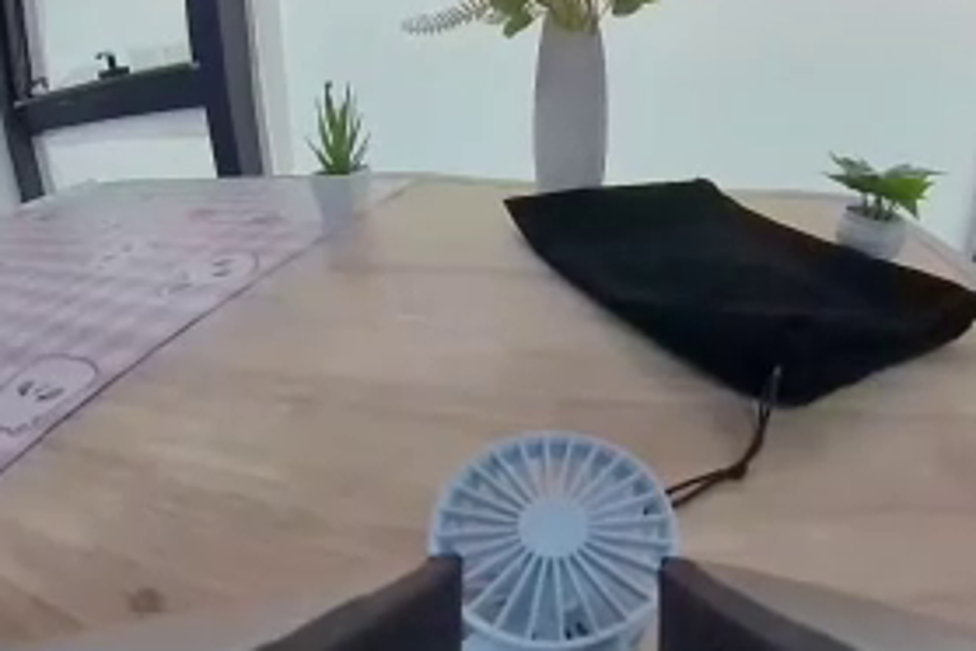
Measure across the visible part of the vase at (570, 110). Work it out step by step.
Real size ≈ 14.8 cm
Edge pixels: (570, 33), (570, 187)
Size in pixels = 187 − 33 = 154 px
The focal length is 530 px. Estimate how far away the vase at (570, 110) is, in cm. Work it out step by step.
Distance = focal length × real size ÷ size in pixels = 530 × 14.8 ÷ 154 = 50.9 cm
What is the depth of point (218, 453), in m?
0.219
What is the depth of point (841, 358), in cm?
26.2
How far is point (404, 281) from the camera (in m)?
0.396
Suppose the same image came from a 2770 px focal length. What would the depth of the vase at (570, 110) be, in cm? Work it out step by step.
Distance = focal length × real size ÷ size in pixels = 2770 × 14.8 ÷ 154 = 266.2 cm
